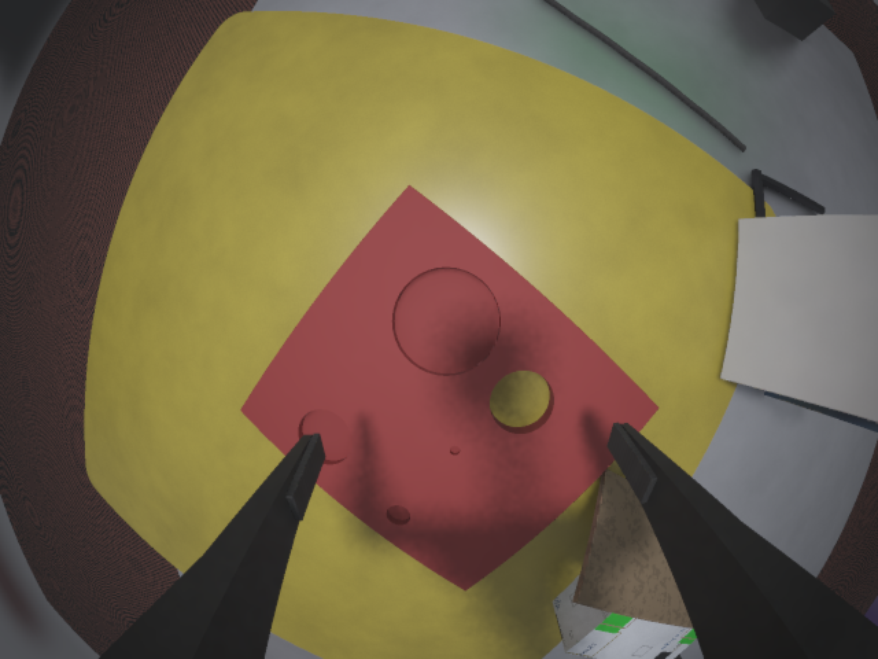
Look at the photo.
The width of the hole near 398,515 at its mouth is 13 mm.
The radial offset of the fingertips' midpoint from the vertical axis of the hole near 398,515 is 71 mm.
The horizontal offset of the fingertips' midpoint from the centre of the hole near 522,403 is 24 mm.
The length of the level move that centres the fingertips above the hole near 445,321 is 39 mm.
